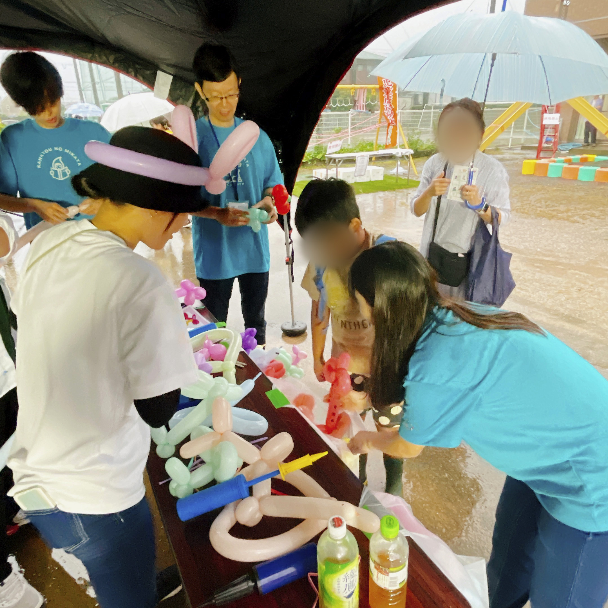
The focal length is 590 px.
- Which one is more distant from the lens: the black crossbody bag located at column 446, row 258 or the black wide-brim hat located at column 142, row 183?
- the black crossbody bag
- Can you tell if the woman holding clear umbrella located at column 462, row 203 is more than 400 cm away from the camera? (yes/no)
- no
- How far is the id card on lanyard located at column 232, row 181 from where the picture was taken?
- approx. 249.1 cm
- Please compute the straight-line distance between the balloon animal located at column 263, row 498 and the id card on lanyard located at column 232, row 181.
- approx. 146.8 cm
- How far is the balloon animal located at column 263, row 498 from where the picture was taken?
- approx. 142.4 cm
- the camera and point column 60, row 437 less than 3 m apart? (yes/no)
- yes
